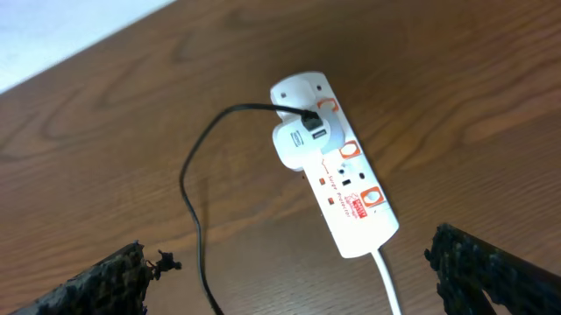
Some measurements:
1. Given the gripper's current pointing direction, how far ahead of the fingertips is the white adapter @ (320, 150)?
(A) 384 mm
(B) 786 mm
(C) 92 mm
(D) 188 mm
D
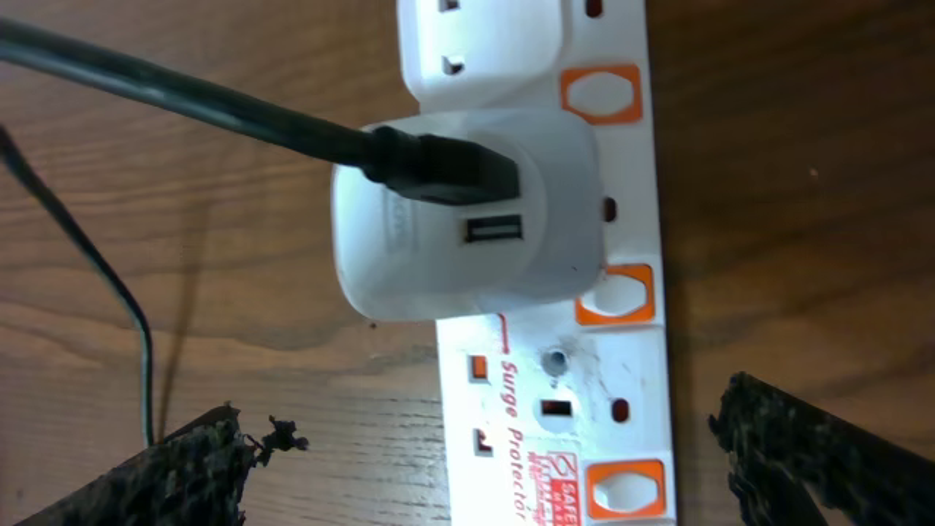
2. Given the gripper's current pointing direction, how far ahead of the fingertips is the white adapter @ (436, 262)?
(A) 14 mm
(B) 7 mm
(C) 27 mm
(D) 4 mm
C
